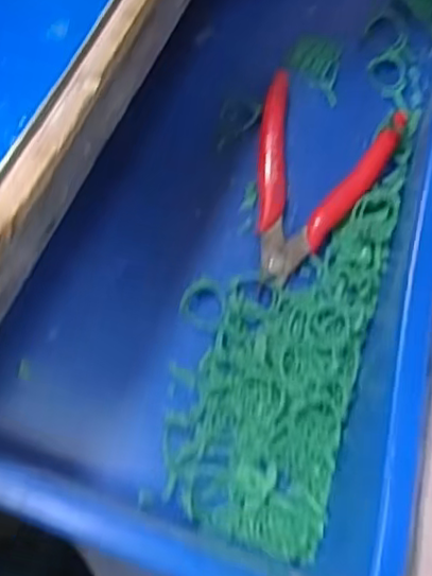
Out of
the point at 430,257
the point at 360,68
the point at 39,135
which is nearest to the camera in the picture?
the point at 39,135

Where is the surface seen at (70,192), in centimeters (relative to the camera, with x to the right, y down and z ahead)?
(-5.8, -3.8, 28.1)

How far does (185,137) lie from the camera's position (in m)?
0.393

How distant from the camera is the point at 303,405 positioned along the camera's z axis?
14.23 inches

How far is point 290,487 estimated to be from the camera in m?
0.359

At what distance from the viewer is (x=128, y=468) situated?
1.202ft

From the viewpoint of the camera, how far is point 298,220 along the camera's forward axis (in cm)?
38.7

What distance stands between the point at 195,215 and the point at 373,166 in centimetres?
10.0

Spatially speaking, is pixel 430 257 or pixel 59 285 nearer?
pixel 430 257

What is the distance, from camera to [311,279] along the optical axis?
37.9 cm

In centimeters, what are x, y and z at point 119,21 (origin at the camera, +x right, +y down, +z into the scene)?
(-3.6, -9.9, 25.5)

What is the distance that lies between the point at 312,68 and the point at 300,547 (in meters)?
0.249

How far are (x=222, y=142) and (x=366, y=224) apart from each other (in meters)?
0.089

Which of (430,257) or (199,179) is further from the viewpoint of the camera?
(199,179)

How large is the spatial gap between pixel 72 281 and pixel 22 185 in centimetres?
14.4

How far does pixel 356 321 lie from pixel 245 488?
0.318 feet

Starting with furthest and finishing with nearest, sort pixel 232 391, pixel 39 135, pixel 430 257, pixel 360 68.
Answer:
pixel 360 68 → pixel 232 391 → pixel 430 257 → pixel 39 135

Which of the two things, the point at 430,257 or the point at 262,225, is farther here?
the point at 262,225

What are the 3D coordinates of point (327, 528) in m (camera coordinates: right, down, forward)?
(0.050, 0.109, 0.354)

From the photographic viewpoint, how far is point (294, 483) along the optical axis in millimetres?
359

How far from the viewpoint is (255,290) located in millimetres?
376

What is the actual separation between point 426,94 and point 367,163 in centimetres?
5.7

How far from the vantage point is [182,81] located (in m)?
0.402
